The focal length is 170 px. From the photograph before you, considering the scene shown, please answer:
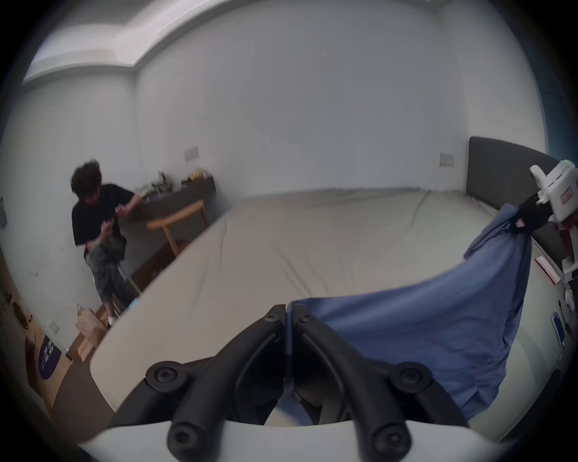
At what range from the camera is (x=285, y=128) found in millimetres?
1085

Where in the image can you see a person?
[97,224]

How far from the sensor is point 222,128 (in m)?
1.145

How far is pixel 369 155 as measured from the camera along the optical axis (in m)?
1.064

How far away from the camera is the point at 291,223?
2.702 ft

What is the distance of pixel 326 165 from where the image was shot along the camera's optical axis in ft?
3.823

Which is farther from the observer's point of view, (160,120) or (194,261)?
(160,120)

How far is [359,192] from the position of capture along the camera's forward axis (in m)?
1.102

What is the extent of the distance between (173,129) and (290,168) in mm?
1210

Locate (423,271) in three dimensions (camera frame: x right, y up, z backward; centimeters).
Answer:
(40.6, -12.2, -40.6)

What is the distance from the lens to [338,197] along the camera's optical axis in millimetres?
1070

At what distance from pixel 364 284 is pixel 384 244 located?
21.9cm

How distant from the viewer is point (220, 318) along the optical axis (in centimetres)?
39.0

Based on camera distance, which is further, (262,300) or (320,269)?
(320,269)

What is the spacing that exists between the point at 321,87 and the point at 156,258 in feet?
7.458

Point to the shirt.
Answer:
(422, 338)

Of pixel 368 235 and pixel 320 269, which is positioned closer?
pixel 320 269

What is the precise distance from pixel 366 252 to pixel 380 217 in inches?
12.01

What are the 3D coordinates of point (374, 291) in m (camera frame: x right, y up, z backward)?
(0.225, -0.156, -0.398)
